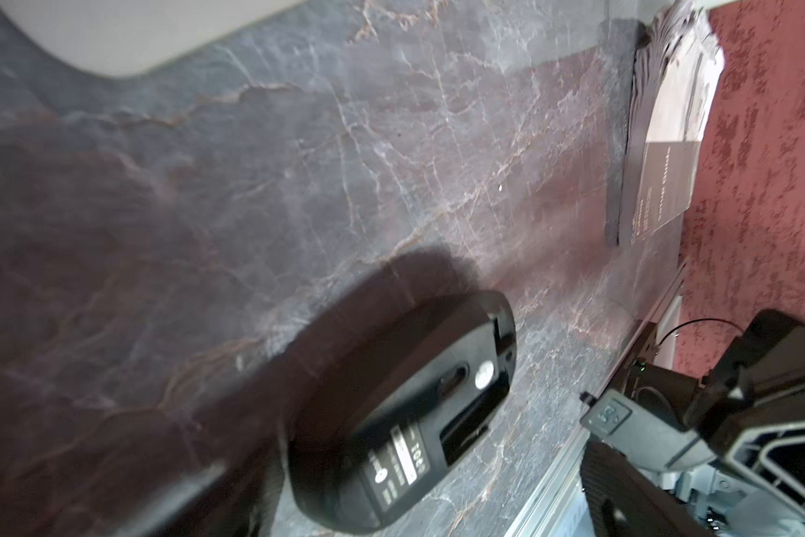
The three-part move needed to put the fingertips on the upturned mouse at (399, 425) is 0.4 in to the left, 0.3 in up and 0.2 in forward.
